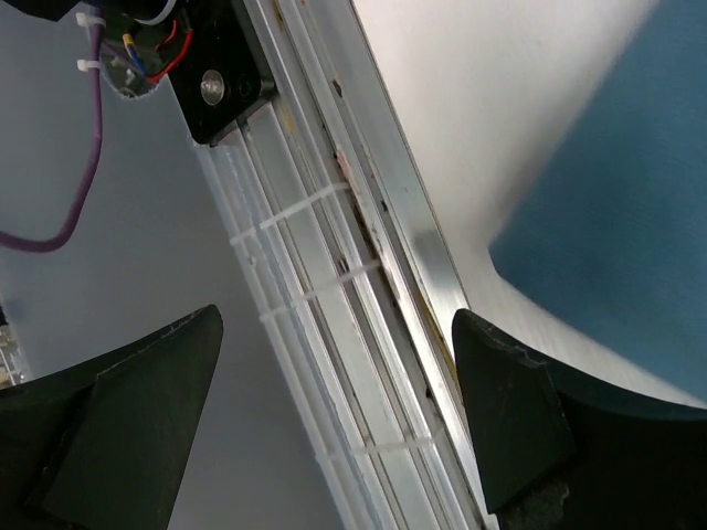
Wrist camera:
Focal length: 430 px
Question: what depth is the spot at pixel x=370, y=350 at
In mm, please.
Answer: ~248 mm

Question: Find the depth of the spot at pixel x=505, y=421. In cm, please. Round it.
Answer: ~10 cm

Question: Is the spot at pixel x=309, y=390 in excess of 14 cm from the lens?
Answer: yes

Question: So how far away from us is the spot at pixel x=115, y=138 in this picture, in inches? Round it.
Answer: ~13 in

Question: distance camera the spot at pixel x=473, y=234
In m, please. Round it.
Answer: ~0.20 m

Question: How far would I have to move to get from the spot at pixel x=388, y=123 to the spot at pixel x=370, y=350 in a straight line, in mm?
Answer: ~124 mm

